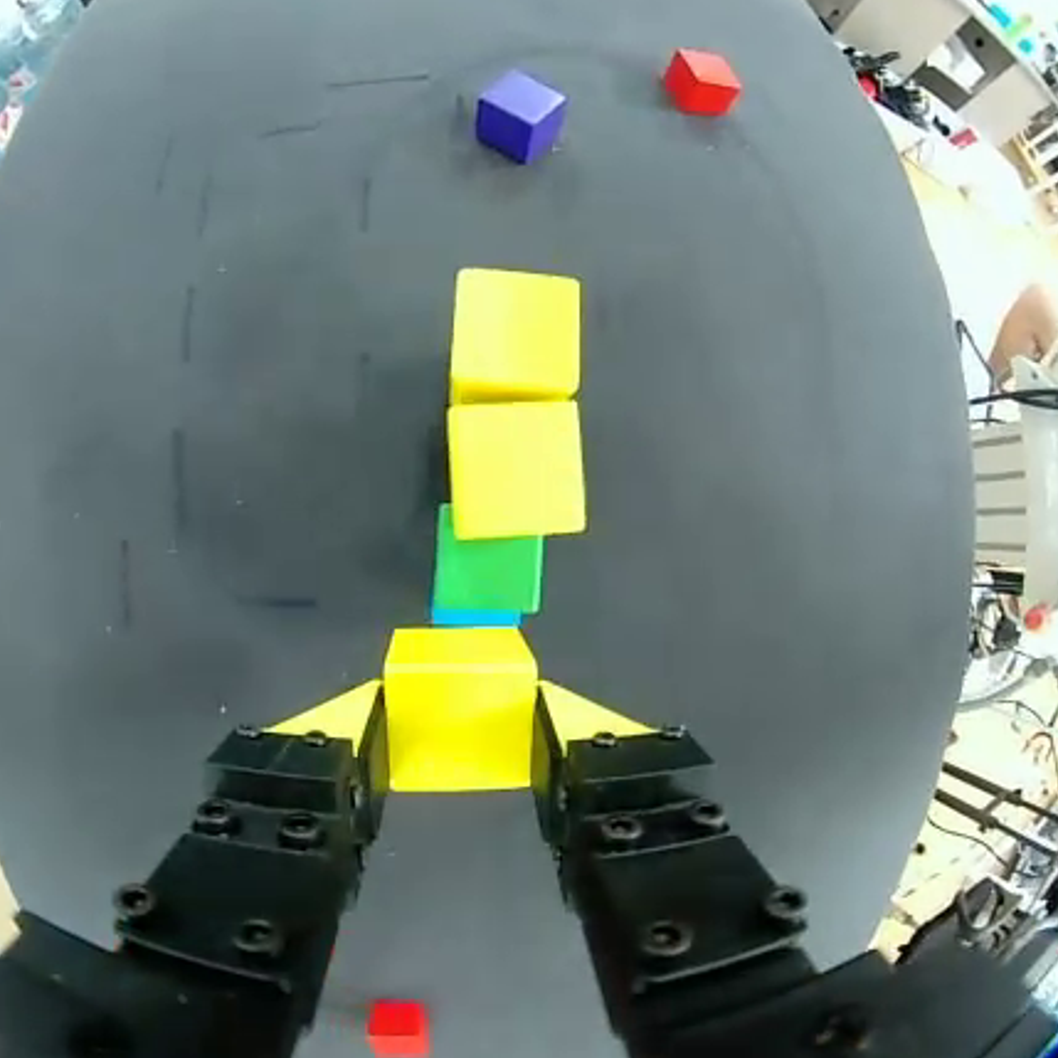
Sweeping the yellow cube at (519,319) away from the red cube at (699,80) means moving it which way in the image, right or left? Answer: left
If my eyes are on the blue cube at (519,109) and I'm where the camera is, should I glance left or right to spot the red cube at (699,80)? Answer: right
If a background remover erased everything farther away than the nearer of the yellow cube at (519,319) and the blue cube at (519,109), would the yellow cube at (519,319) survive? Answer: yes
If I tell someone to run a cable straight from the camera to one object, which needs less cable, the red cube at (699,80) or the yellow cube at (519,319)? Answer: the yellow cube
